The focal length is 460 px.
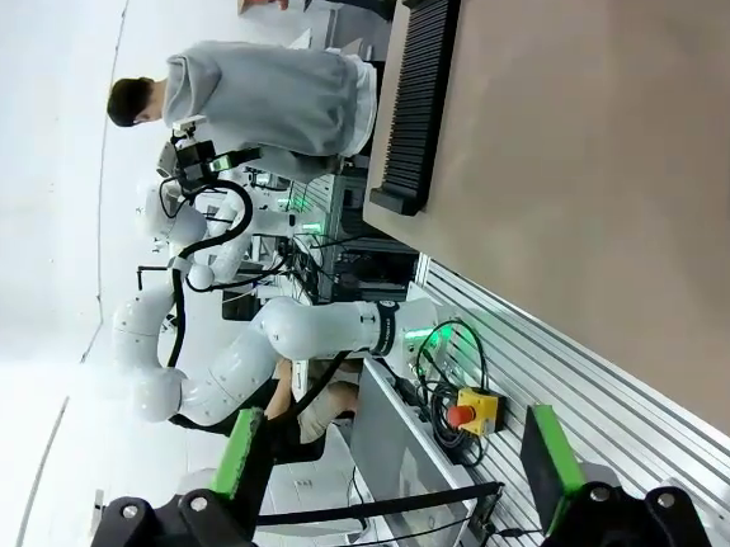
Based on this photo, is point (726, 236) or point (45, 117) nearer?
point (726, 236)

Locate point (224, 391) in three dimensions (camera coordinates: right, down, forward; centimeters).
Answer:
(-29.9, 24.7, 91.2)

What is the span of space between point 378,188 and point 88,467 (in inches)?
122.25

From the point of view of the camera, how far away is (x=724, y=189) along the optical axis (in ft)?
1.015

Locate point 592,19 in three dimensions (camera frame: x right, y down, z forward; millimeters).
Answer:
(275, -315, 452)

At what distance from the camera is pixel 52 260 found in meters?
4.238

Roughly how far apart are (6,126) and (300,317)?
4755mm

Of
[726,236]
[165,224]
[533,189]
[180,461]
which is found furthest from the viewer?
[180,461]

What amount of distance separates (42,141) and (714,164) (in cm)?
522.2

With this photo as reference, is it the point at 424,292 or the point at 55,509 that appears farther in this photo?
the point at 55,509

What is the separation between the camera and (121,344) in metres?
0.885

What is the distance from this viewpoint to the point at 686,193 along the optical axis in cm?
35.1

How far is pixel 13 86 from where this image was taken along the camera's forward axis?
342.1 cm

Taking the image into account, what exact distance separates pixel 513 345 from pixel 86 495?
303.9 centimetres

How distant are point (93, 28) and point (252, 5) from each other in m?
1.709

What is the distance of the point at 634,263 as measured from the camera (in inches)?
16.18

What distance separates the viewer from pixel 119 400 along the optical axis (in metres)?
3.628

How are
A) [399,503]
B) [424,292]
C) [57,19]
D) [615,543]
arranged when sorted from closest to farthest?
[615,543], [399,503], [424,292], [57,19]

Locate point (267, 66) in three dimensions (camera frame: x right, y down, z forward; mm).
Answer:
(-311, -652, 1320)

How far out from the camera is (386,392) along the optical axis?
3.891ft

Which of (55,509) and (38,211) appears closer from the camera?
(55,509)

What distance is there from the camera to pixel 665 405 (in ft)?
1.631

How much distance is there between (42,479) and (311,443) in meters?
1.993
